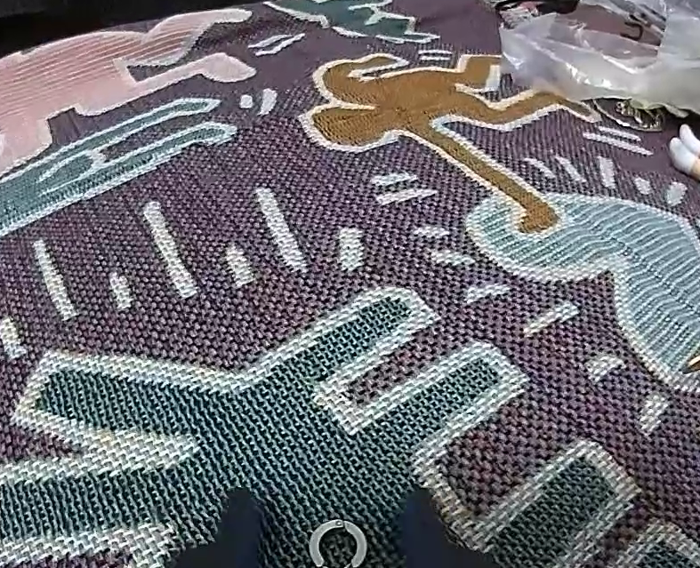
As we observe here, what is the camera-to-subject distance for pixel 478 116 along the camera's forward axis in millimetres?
280

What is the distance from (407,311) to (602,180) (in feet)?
0.455

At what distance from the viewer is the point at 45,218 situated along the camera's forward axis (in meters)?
0.211

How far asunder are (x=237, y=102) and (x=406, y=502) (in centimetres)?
23.6

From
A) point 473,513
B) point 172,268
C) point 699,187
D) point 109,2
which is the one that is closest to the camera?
point 473,513

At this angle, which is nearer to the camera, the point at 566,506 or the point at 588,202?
the point at 566,506

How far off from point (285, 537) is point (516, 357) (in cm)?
8.7

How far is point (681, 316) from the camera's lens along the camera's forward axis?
6.92 inches

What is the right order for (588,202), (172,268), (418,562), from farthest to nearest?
(588,202)
(172,268)
(418,562)

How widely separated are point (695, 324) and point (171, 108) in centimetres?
27.6

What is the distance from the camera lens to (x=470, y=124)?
10.68 inches

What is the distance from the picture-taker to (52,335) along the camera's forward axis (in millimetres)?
162

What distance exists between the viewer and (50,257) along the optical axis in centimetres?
19.1

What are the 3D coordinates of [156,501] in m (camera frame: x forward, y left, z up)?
(0.123, 0.049, -0.054)

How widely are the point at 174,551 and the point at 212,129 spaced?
0.206 meters

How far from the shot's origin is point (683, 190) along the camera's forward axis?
0.246 meters

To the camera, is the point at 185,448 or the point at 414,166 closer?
the point at 185,448

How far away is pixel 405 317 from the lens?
17.1cm

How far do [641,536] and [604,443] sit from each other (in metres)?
0.030

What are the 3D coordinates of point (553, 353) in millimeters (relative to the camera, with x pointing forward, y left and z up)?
(162, -64, -20)

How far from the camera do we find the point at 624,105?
0.314 metres

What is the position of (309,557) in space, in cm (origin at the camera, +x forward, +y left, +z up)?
(11.4, 0.9, -6.2)

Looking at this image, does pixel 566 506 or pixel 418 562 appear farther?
pixel 566 506
